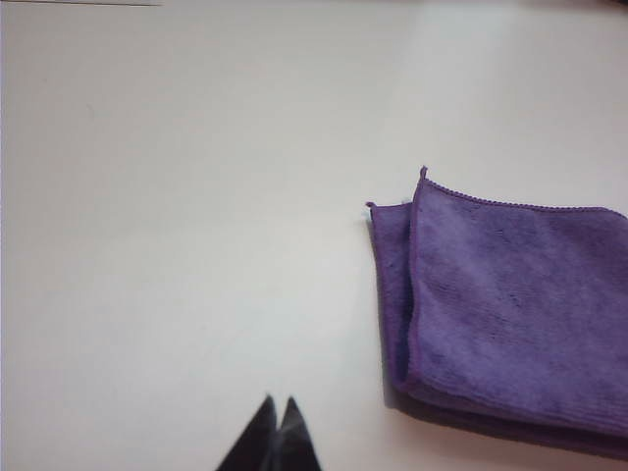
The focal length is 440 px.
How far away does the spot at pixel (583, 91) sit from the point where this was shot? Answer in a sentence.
The distance between the lens and the spot at pixel (583, 91) is 46 centimetres.
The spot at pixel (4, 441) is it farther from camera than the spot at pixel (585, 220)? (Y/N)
N.
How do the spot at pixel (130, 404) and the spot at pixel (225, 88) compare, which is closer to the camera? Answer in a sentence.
Weighing the spot at pixel (130, 404) against the spot at pixel (225, 88) for camera distance, the nearer is the spot at pixel (130, 404).
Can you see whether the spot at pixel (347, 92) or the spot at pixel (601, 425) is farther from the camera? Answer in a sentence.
Of the two, the spot at pixel (347, 92) and the spot at pixel (601, 425), the farther is the spot at pixel (347, 92).
